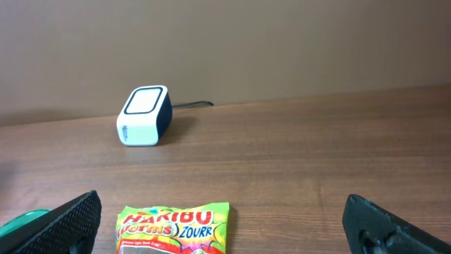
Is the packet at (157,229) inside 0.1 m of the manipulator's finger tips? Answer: nope
